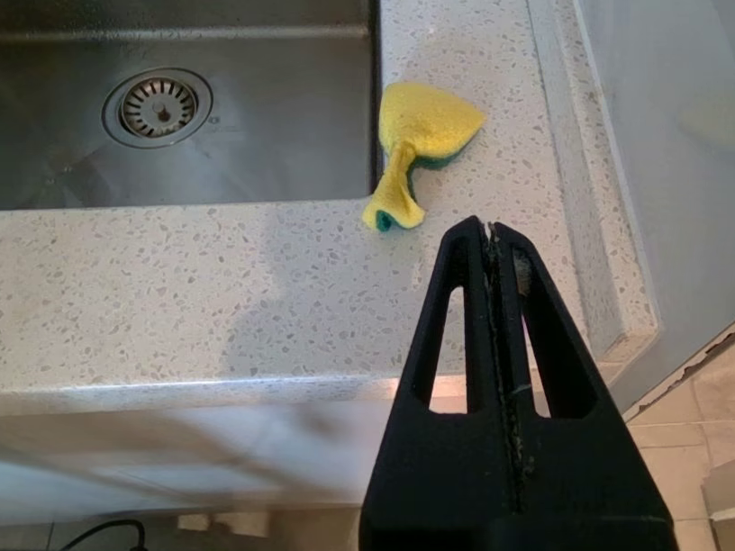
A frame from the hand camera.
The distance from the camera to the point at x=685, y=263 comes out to 19.3 centimetres.
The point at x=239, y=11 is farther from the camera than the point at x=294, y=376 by 40.2 centimetres.
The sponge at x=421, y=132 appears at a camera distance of 28.8 centimetres.
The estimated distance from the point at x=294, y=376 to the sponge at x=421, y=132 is 13.3 centimetres.
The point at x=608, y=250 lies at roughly 22.7 centimetres from the camera.
